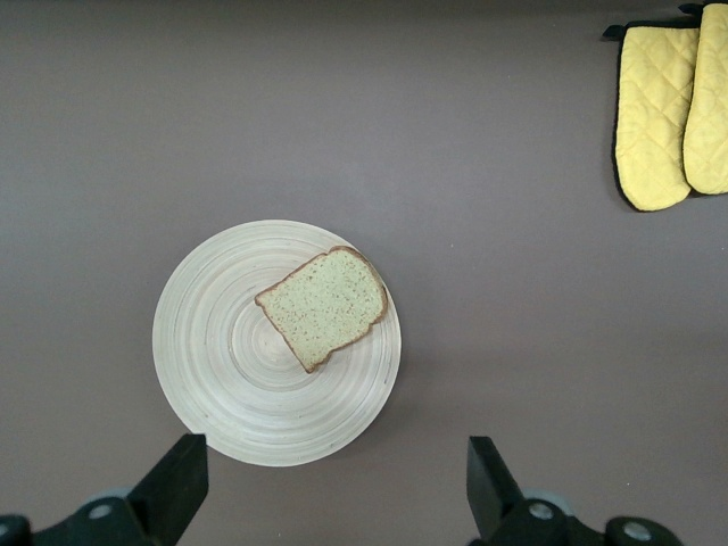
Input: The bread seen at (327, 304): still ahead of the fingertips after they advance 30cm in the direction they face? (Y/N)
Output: Y
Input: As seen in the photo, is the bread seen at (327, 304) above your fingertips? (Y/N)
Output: Y
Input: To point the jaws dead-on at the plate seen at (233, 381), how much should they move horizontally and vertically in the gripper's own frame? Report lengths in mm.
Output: left by 161mm and down by 104mm
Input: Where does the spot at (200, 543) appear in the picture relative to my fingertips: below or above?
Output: below
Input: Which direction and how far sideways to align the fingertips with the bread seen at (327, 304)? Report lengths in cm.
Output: left by 3.8cm
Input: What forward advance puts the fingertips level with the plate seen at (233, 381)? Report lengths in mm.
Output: 388mm
